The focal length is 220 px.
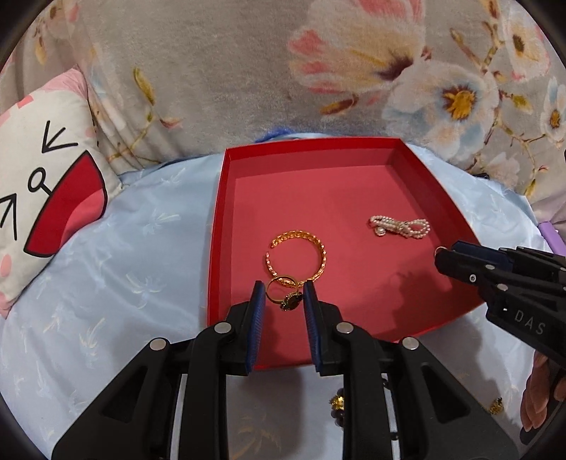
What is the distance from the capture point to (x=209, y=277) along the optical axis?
0.461 feet

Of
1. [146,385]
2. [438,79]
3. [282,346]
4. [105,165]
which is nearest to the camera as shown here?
[146,385]

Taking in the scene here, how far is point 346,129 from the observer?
0.962ft

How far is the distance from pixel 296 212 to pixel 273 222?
2.9 cm

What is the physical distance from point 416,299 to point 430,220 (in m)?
0.107

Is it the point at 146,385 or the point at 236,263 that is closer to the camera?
the point at 146,385

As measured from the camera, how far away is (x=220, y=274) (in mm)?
165

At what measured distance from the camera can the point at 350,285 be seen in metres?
0.186

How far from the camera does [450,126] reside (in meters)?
0.241

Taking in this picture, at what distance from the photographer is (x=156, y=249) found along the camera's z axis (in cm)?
21.2

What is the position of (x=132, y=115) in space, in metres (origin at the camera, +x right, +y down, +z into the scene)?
(-0.255, -0.195, 0.264)

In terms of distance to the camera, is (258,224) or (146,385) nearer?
(146,385)

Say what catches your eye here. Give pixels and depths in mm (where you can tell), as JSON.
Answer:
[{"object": "gold bangle", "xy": [297, 260]}, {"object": "gold ring", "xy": [285, 294]}, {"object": "red tray", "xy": [219, 212], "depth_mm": 190}]

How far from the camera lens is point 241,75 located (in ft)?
0.763

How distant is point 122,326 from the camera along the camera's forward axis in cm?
15.4

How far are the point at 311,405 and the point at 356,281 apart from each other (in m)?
0.115

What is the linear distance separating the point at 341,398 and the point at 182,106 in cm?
39.1

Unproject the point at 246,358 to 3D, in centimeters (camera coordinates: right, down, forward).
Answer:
(-1.3, 4.3, 6.3)
